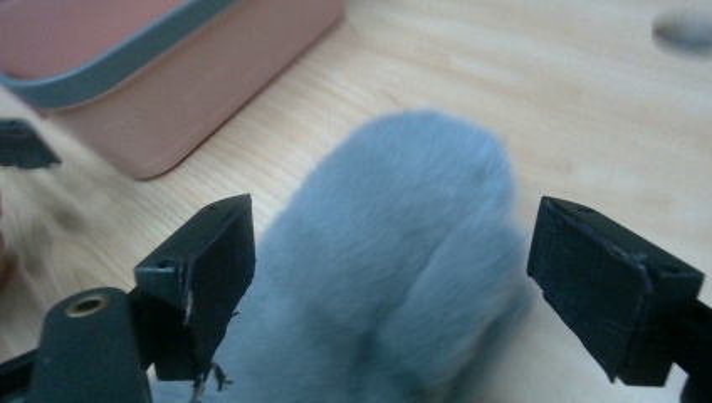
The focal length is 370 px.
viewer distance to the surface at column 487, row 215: 6 inches
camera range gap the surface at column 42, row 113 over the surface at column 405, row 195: 2 inches
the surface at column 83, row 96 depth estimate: 7 inches
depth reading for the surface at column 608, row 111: 9 inches
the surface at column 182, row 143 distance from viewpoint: 10 inches
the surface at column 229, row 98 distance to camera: 11 inches
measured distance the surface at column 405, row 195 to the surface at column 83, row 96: 7 inches
